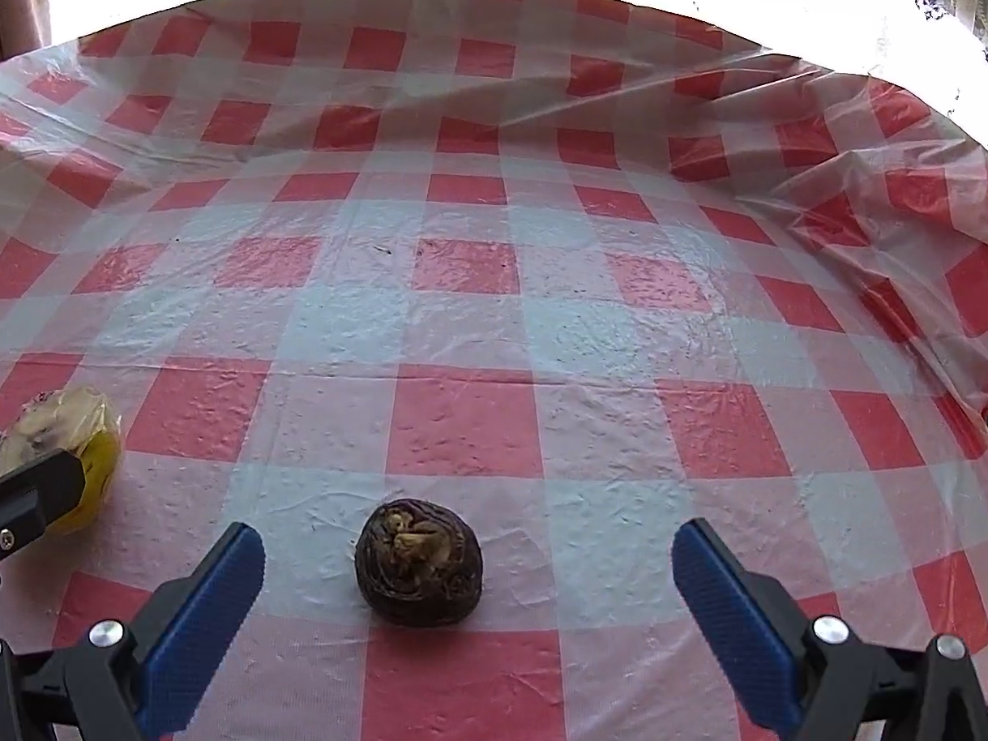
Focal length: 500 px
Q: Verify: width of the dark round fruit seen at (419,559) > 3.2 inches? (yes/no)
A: No.
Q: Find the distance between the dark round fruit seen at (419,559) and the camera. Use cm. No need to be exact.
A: 13 centimeters.
